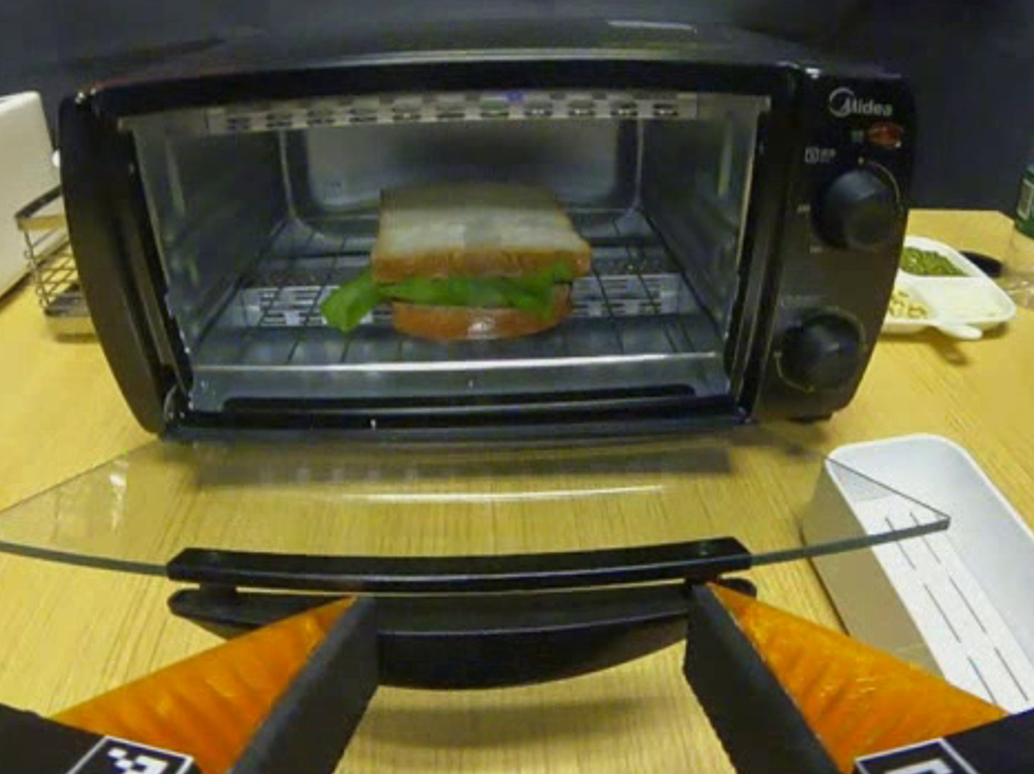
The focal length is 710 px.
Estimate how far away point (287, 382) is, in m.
0.304
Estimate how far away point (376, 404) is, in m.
0.302
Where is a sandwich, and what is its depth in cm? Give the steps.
Location: (480, 258)
Edge pixels: (371, 261), (591, 261)
Size in pixels = 591 - 371 = 220 px
Physical size ~ 10.0 cm
Distance = focal length * physical size / size in pixels = 710 * 10.0 / 220 = 32.3 cm
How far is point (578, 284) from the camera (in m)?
0.357
